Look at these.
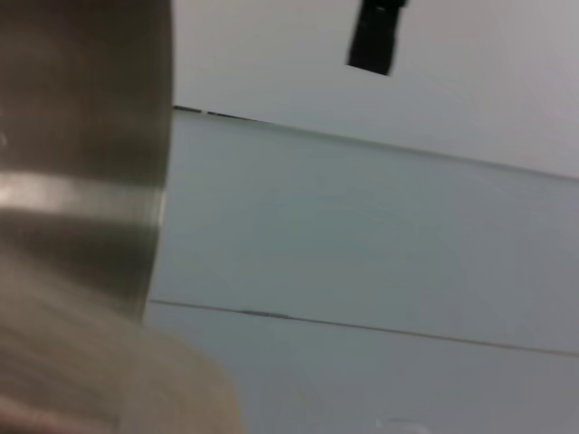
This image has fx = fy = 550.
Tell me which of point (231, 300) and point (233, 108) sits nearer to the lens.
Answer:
Point (231, 300).
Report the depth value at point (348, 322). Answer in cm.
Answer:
58.8 cm.
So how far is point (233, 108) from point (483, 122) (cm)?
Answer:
39.4 cm.
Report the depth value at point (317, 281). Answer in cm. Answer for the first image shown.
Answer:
62.9 cm.
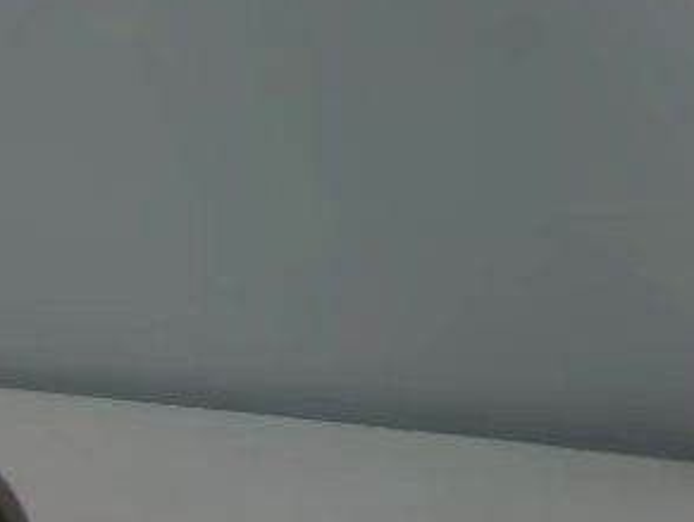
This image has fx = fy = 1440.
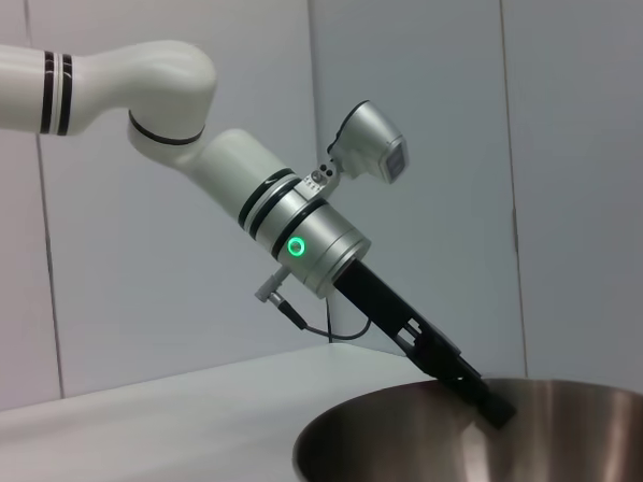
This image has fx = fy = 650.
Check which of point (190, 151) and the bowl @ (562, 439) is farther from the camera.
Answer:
Point (190, 151).
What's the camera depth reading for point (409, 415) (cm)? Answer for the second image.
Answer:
46.8 cm.
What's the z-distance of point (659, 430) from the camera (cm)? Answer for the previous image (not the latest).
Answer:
43.1 cm.
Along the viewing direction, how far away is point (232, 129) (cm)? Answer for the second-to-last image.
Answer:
46.1 cm.
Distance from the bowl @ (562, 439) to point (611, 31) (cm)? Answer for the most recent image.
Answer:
38.7 cm.
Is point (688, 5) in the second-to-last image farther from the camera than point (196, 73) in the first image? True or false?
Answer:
False.
